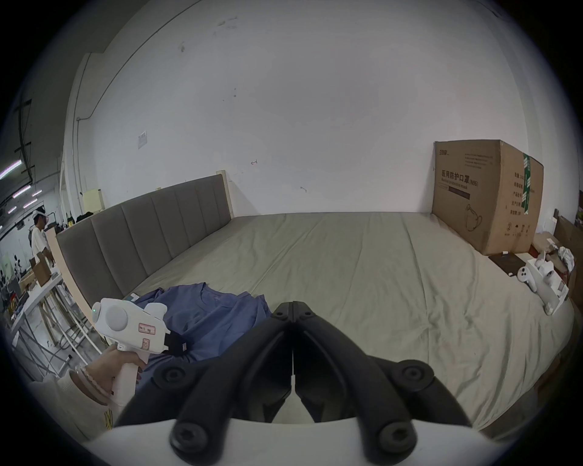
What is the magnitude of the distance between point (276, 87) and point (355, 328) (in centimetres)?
131.2

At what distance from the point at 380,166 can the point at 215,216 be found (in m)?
1.12

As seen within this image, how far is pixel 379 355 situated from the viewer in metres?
0.25

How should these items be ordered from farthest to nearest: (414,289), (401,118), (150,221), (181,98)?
1. (181,98)
2. (401,118)
3. (150,221)
4. (414,289)

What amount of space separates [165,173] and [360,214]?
1776mm

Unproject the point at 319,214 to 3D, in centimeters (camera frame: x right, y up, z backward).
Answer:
(17.9, 11.8, -109.1)

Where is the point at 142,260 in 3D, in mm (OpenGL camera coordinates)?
(-654, -118, -565)

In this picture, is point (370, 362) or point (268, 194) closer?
point (370, 362)

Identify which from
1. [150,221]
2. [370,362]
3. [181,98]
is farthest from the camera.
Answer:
[181,98]

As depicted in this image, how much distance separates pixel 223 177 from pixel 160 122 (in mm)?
1016

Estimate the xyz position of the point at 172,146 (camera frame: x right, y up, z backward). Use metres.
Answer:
(-1.089, 0.792, -1.207)

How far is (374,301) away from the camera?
0.39 metres

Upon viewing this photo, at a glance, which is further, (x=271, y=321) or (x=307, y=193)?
(x=307, y=193)

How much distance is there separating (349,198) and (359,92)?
0.71 metres

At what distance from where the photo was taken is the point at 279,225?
0.99 m

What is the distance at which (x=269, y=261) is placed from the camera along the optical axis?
0.64 meters

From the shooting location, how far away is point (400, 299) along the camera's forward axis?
0.37 meters

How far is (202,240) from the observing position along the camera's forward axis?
3.007 ft

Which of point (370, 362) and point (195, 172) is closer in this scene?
point (370, 362)

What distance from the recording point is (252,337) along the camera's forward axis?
0.231ft

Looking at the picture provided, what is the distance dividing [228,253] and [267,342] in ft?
2.35

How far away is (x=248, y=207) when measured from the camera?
1277mm

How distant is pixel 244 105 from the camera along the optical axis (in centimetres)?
96.0
